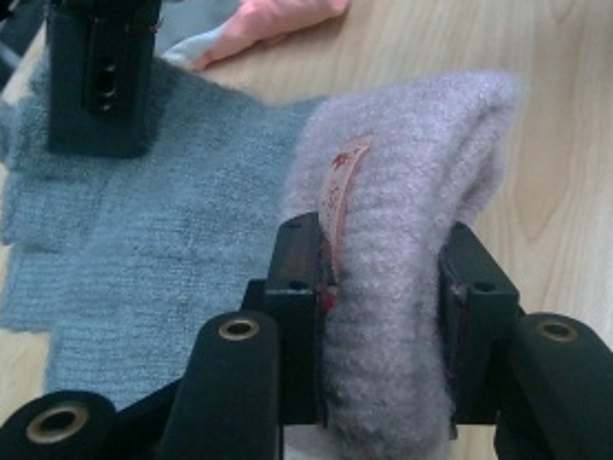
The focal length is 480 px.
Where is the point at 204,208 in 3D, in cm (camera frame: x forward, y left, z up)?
(12.6, 2.6, 0.5)

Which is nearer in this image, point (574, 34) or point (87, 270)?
point (87, 270)

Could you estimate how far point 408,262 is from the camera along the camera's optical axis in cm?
8.3

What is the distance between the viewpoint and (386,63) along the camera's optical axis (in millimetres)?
288

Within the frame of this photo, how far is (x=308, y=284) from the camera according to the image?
0.245ft

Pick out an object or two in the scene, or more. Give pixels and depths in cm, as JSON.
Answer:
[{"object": "fuzzy cuff", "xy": [403, 195], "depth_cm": 8.8}]

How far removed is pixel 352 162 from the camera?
9.7 centimetres

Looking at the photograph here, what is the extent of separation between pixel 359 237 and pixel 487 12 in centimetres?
24.4

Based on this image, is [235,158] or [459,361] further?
[235,158]

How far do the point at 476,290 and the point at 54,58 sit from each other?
0.384ft

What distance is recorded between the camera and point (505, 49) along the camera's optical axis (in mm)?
258

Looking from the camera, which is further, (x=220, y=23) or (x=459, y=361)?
(x=220, y=23)

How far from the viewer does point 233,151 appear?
0.136 meters

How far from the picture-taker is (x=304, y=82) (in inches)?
12.16

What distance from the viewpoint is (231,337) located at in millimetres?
67

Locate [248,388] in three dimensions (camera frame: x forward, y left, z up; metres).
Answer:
(0.058, 0.007, -0.019)

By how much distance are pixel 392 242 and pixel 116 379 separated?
70 millimetres

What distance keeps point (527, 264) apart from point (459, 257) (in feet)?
0.459
